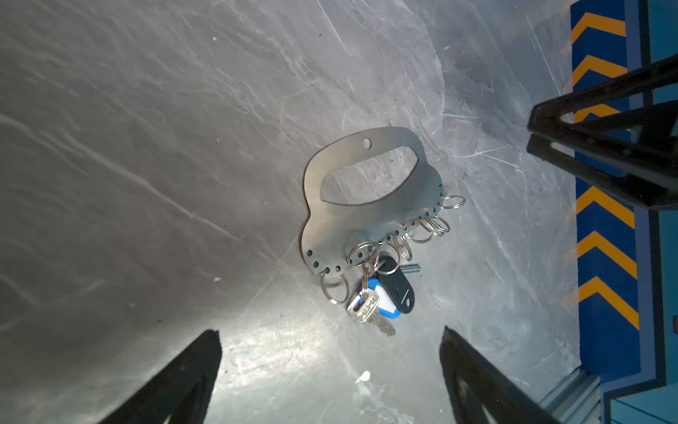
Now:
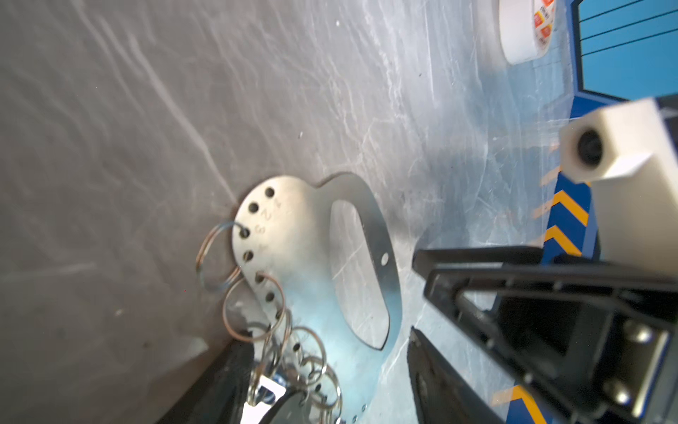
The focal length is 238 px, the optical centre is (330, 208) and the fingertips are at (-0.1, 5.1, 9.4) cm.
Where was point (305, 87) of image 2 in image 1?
[206, 103]
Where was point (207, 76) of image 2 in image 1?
[126, 134]
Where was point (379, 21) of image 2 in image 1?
[254, 13]
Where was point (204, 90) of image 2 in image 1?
[128, 144]
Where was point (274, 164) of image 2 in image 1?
[204, 172]
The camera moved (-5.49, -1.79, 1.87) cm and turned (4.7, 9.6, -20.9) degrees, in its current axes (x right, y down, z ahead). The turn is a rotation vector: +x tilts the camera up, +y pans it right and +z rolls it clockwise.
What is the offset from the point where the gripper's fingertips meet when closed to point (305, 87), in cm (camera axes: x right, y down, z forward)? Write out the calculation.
In image 1: (206, 103)
Lens distortion: small
Corrected for the turn = (206, 103) rotated by (-4.7, -9.6, 20.9) degrees = (204, 71)
Disparity in x = 204 − 305 = -101 px
Pixels from centre = 204 − 330 = -126 px
Depth = (focal length × move right − pixels from centre × move ahead) / disparity = (238 × (-5.49) − (-126) × 1.87) / (-101) = (-1306.62 − (-235.62)) / (-101) = -1071 / (-101) = 10.6 cm
Right of the camera ≈ -1.1 cm
Down from the camera ≈ -5.0 cm
From the fingertips = (right, down, depth) − fingertips = (-1.1, -5.0, 10.6) − (-0.1, 5.1, 9.4) = (-1.0, -10.1, 1.2) cm
Between the fingers? no
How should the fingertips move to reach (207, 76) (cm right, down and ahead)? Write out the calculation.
In image 1: (126, 134)
Lens distortion: small
Corrected for the turn = (126, 134) rotated by (-4.7, -9.6, 20.9) degrees = (100, 61)
Disparity in x = 100 − 207 = -107 px
Pixels from centre = 100 − 330 = -230 px
Depth = (focal length × move right − pixels from centre × move ahead) / disparity = (238 × (-5.49) − (-230) × 1.87) / (-107) = (-1306.62 − (-430.1)) / (-107) = -876.52 / (-107) = 8.2 cm
Right of the camera ≈ -4.2 cm
Down from the camera ≈ -4.3 cm
From the fingertips = (right, down, depth) − fingertips = (-4.2, -4.3, 8.2) − (-0.1, 5.1, 9.4) = (-4.1, -9.4, -1.2) cm
Between the fingers? no
